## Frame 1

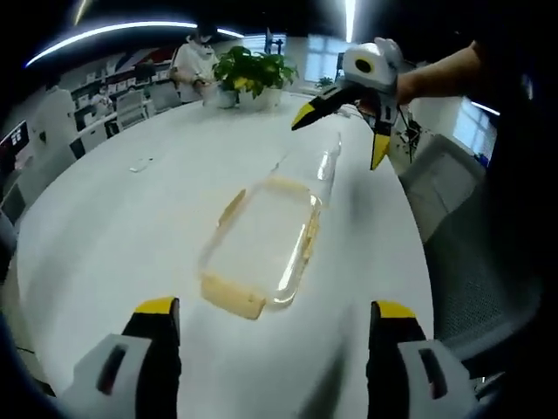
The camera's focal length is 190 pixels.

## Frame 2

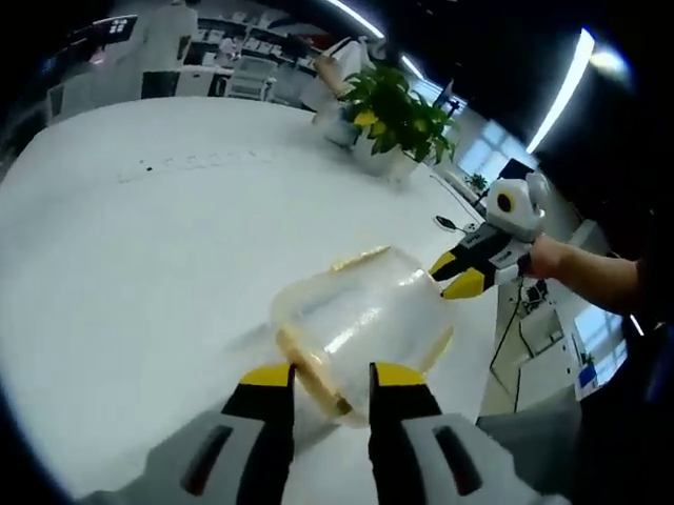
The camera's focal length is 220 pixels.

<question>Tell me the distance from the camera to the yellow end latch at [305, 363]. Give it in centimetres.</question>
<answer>11.3 cm</answer>
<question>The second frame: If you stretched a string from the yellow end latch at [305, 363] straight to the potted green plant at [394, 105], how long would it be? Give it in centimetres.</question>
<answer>60.0 cm</answer>
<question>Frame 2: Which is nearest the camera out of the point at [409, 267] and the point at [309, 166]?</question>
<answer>the point at [409, 267]</answer>
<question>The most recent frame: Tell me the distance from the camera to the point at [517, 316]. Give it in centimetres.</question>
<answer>293.3 cm</answer>
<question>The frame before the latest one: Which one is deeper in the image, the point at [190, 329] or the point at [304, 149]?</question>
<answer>the point at [304, 149]</answer>
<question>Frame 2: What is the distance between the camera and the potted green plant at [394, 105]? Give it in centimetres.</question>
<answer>45.8 cm</answer>
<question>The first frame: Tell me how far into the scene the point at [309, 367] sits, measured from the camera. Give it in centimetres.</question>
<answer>11.8 cm</answer>
